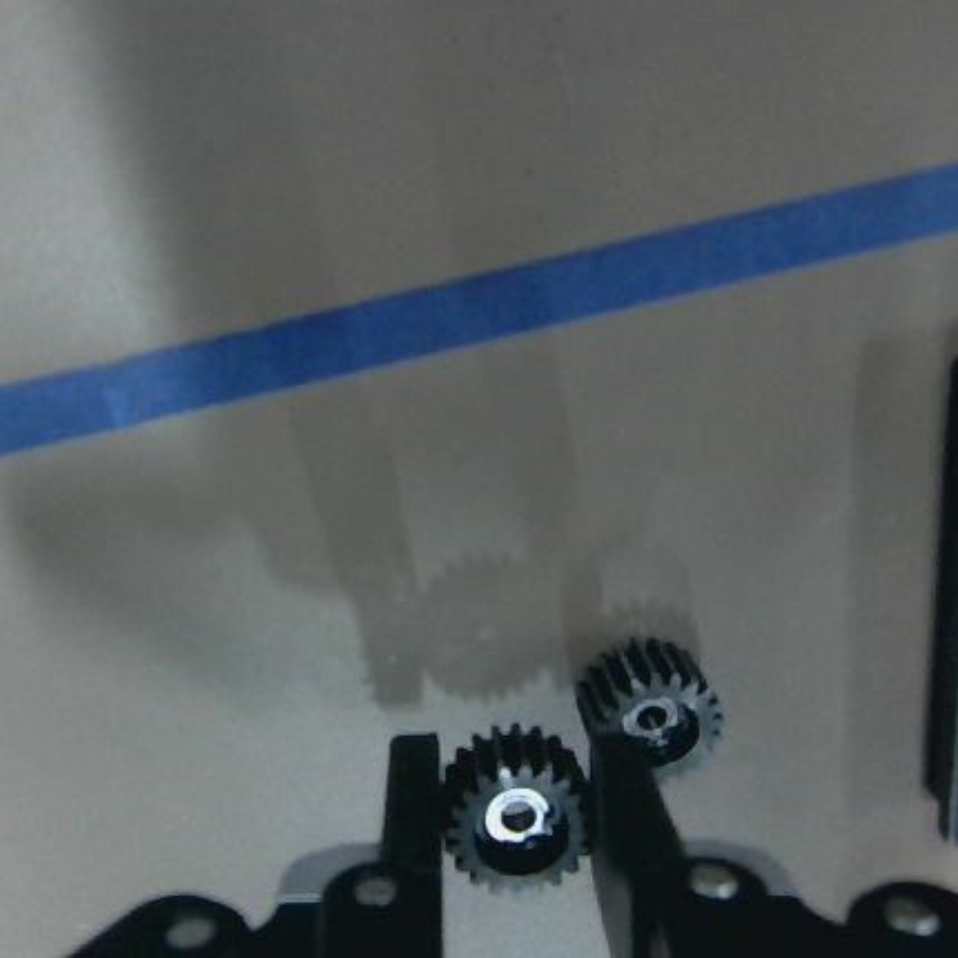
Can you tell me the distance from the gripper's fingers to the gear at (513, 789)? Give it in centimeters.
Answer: Roughly 1.1 cm.
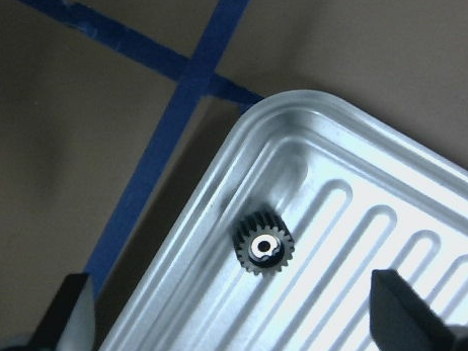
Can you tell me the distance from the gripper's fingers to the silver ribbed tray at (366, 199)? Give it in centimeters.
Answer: Roughly 6.2 cm.
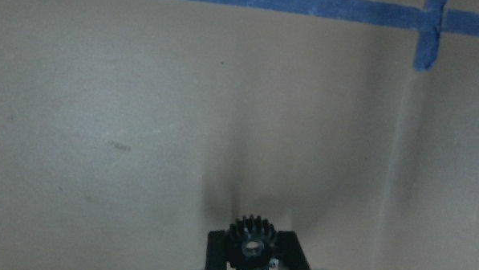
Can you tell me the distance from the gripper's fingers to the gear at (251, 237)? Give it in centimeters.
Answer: Roughly 1.5 cm.
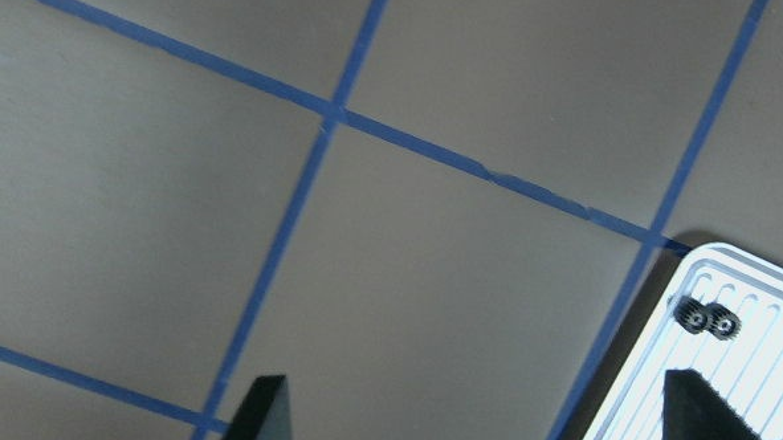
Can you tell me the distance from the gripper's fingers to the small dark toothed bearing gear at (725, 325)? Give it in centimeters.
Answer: Roughly 34.9 cm.
